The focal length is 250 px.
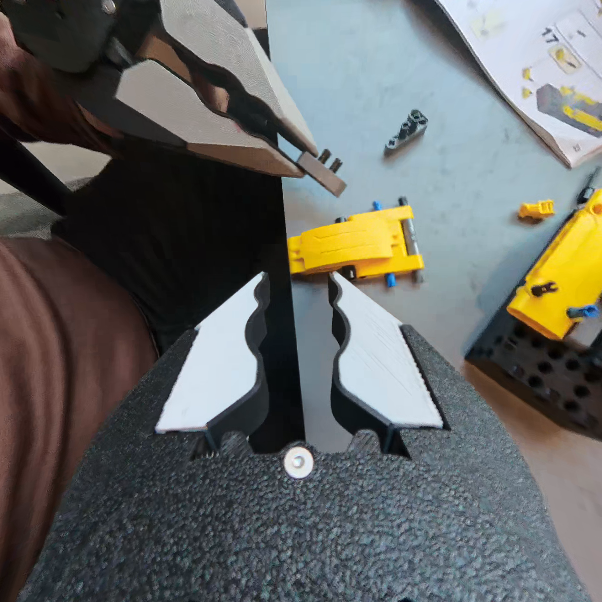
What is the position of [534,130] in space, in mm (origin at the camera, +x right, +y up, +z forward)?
(149, 109, 161)

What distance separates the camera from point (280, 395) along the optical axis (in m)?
0.17

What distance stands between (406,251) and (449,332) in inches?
2.10

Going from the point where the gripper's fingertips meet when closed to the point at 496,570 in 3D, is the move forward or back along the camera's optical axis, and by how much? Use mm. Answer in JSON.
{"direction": "back", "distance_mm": 114}

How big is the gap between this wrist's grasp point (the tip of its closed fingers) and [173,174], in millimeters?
243

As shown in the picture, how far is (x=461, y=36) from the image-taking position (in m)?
0.17

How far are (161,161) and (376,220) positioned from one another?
10.88 inches

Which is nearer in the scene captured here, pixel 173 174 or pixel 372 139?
pixel 372 139

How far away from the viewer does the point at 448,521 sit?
0.144 ft

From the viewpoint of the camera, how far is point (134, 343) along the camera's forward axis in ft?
0.76

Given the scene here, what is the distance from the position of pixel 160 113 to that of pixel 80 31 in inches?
1.81

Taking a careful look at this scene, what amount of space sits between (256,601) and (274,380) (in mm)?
140

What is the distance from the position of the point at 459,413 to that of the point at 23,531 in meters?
0.23

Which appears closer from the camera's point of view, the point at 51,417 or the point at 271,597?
the point at 271,597

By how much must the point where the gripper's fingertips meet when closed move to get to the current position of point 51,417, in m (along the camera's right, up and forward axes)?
(-0.156, -0.087, 0.005)

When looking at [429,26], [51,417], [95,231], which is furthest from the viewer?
[95,231]

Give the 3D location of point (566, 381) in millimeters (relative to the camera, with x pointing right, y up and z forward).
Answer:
(119, -36, 113)

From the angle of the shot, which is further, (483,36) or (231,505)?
(483,36)

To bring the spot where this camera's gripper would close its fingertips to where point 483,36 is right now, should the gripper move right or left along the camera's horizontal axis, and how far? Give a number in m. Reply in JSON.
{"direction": "right", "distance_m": 0.122}

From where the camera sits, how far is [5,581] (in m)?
0.14

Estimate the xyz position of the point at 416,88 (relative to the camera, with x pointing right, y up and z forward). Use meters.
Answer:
(0.081, 0.149, 0.177)

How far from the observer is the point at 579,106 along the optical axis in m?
0.16

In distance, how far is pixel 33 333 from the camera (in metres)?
0.17

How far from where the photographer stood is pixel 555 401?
113 millimetres

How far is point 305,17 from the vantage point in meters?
0.20

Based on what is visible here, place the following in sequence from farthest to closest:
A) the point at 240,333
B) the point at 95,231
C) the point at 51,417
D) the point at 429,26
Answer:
the point at 95,231 > the point at 429,26 > the point at 51,417 > the point at 240,333

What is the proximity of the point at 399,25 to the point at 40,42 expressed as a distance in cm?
22.4
